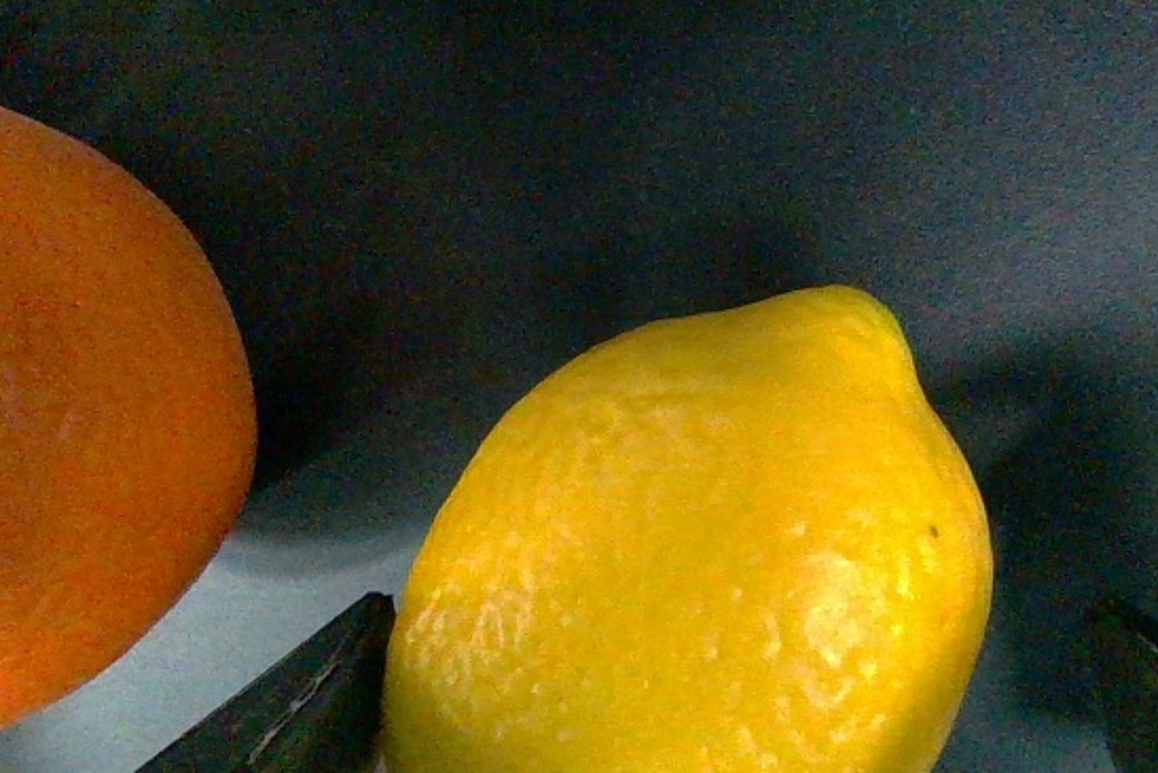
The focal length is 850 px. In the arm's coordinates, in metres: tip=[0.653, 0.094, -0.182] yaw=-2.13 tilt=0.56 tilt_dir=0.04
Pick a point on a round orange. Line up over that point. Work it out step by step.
Round orange: at (94, 390)
Spot straight below the gripper: (731, 629)
Error right in the image ≈ -0.074 m
Error up in the image ≈ 0.027 m
Image right, in the arm's axes = (cos(yaw), sin(yaw)) = (cos(-2.13), sin(-2.13)) = (-0.531, -0.848)
Image up, in the arm's axes = (-sin(yaw), cos(yaw)) = (0.848, -0.531)
Move = error right × image right + error up × image up = -0.074 × (-0.531, -0.848) + 0.027 × (0.848, -0.531) = (0.062, 0.048) m
New position = tip + move = (0.653, 0.094) + (0.062, 0.048) = (0.715, 0.142) m
Length of the move = √(0.062² + 0.048²) = 0.078 m
Lined up already (within 0.02 m)? 0.078 ≥ 0.02, so no
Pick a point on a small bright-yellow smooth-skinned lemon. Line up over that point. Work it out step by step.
Small bright-yellow smooth-skinned lemon: at (686, 644)
Spot straight below the gripper: (731, 629)
Error right in the image ≈ 0.003 m
Error up in the image ≈ 0.007 m
Image right, in the arm's axes = (cos(yaw), sin(yaw)) = (cos(-2.13), sin(-2.13)) = (-0.531, -0.848)
Image up, in the arm's axes = (-sin(yaw), cos(yaw)) = (0.848, -0.531)
Move = error right × image right + error up × image up = 0.003 × (-0.531, -0.848) + 0.007 × (0.848, -0.531) = (0.004, -0.006) m
New position = tip + move = (0.653, 0.094) + (0.004, -0.006) = (0.657, 0.088) m
Length of the move = √(0.004² + (-0.006)²) = 0.007 m
Lined up already (within 0.02 m)? 0.007 < 0.02, so yes
